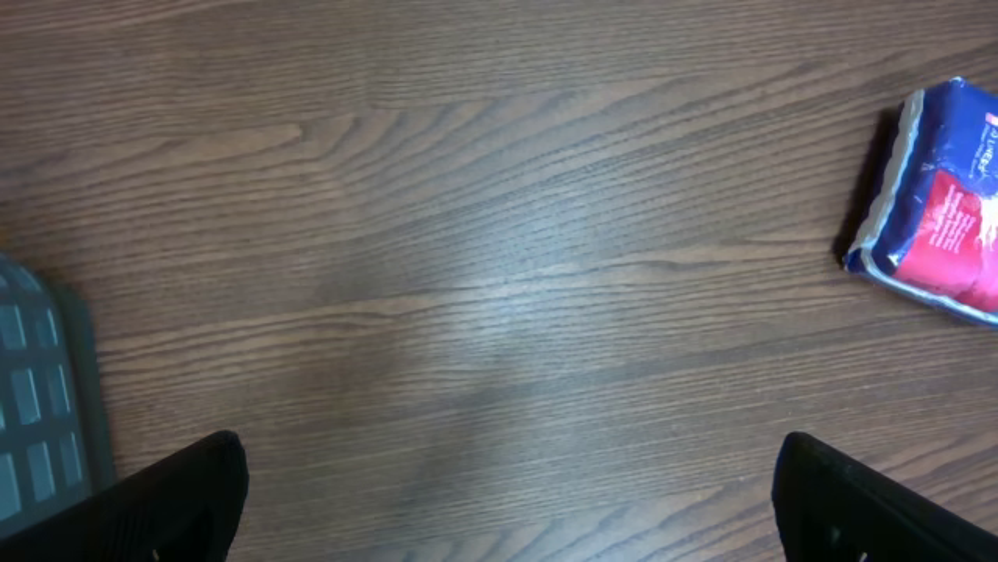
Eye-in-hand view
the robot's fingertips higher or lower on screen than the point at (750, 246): lower
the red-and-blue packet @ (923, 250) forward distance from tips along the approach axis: 21.3 cm
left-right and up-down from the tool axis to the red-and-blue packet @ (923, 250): 25.7 cm right and 4.4 cm down
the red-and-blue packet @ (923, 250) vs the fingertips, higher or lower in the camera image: higher
